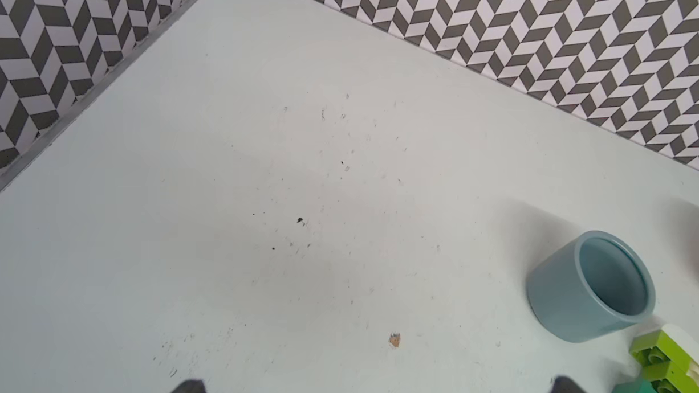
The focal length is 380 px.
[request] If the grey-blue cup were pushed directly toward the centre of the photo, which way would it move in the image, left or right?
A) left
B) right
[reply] A) left
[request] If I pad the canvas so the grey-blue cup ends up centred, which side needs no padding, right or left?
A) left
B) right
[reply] A) left
